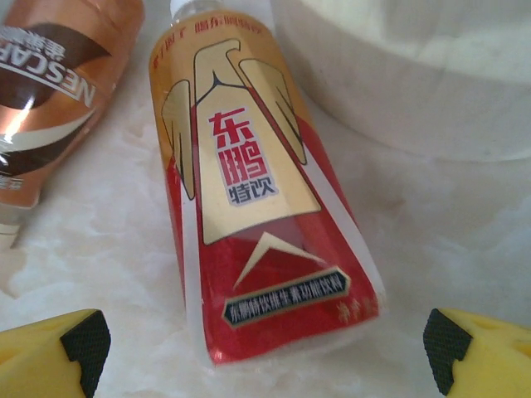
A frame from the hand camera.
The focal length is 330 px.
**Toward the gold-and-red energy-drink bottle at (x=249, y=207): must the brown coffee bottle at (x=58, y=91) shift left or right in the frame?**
Right.

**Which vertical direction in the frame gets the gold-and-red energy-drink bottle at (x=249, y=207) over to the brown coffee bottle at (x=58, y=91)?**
Up.

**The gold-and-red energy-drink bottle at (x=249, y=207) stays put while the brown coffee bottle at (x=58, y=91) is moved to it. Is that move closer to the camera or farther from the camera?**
Closer.

